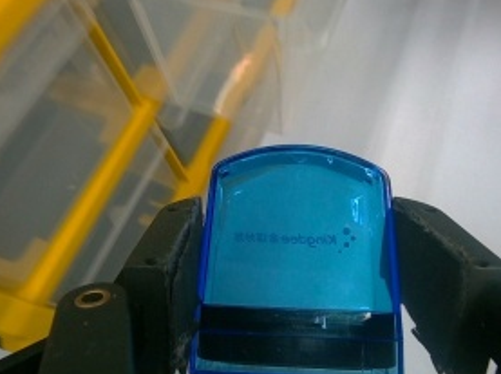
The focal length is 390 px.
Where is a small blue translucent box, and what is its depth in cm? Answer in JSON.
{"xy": [301, 306], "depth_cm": 8.1}
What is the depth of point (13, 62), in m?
0.141
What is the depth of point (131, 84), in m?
0.211
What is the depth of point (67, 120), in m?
0.180
